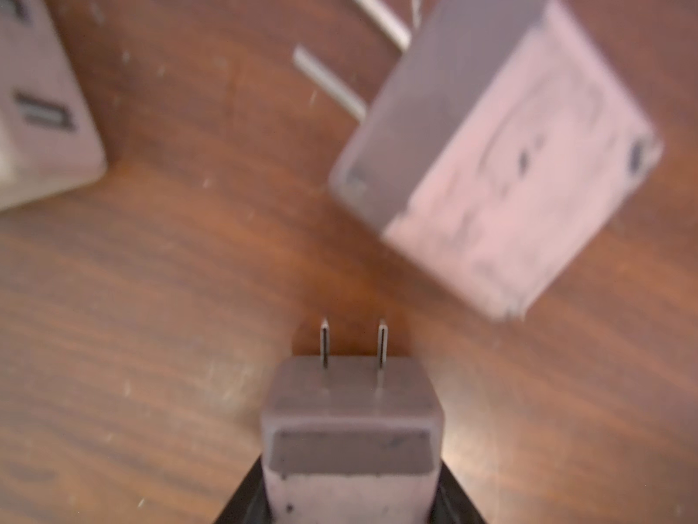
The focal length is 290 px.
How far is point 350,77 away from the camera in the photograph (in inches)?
2.74

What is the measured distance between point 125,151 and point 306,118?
0.148 feet

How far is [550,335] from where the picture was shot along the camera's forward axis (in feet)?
0.280

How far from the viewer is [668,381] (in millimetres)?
91

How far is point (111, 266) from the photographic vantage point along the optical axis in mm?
79

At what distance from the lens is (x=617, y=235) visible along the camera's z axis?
8.0cm

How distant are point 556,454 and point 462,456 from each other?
3.2 centimetres

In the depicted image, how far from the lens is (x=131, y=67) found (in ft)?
0.224

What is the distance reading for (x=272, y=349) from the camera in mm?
85

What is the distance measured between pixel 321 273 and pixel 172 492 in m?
0.093

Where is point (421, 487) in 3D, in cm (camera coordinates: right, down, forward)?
(1.6, 4.6, 6.2)

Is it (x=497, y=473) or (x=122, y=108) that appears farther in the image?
(x=497, y=473)

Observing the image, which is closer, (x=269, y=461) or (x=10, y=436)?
(x=269, y=461)

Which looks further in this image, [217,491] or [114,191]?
[217,491]

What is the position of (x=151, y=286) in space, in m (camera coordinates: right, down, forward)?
(-0.055, 0.007, 0.080)

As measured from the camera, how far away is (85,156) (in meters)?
0.065

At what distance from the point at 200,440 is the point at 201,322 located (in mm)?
40

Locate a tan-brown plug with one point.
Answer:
(350,435)
